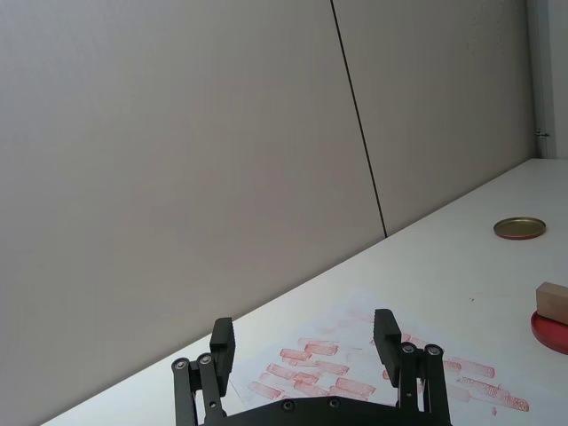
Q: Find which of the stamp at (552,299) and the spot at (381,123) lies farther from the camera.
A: the spot at (381,123)
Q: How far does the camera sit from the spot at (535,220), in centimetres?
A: 52.0 centimetres
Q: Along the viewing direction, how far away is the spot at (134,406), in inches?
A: 14.9 inches
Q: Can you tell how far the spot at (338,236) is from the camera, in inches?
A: 22.2 inches
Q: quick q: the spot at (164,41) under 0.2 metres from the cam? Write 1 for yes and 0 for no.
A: 0
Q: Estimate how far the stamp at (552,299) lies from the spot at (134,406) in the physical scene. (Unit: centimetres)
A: 43.6 centimetres
